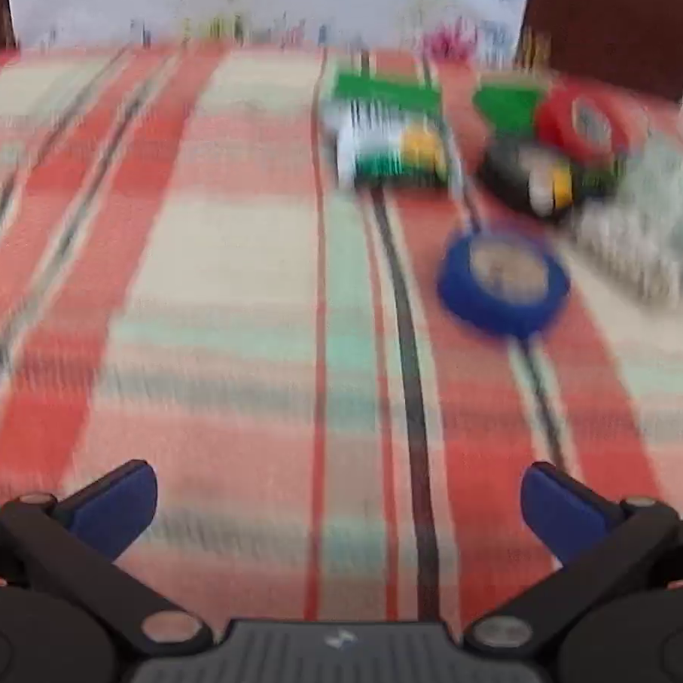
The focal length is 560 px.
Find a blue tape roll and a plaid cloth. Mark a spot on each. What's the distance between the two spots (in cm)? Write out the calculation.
Blue tape roll: pixel (499, 283), depth ≈ 20.5 cm
Plaid cloth: pixel (59, 266), depth ≈ 20.8 cm
Difference across the image ≈ 17.3 cm
Depth difference = 20.8 - 20.5 = 0.3 cm
Distance = sqrt(difference across the image^2 + depth difference^2) = sqrt(17.3^2 + 0.3^2) = 17.3 cm
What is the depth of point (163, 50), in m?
0.386
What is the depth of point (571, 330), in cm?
21.2
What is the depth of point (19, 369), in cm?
16.8
